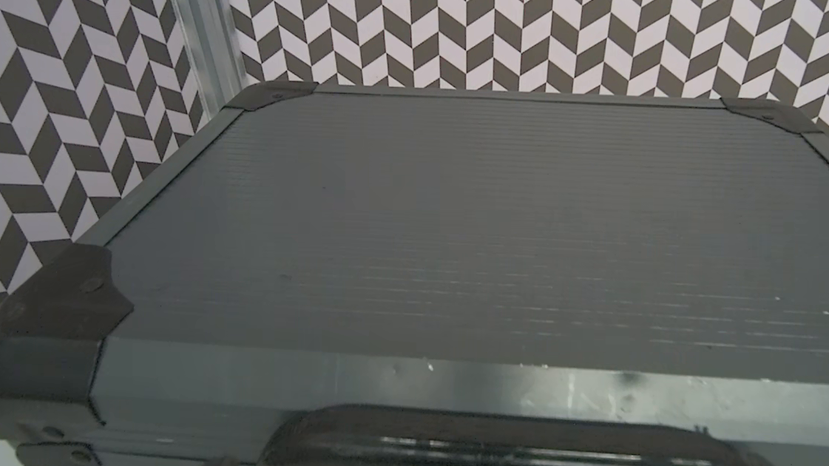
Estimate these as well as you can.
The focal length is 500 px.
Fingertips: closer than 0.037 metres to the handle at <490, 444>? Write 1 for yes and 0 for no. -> 1
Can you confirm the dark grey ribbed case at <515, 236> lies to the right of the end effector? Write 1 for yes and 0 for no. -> 1
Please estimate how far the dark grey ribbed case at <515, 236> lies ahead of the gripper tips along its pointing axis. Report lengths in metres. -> 0.085 metres
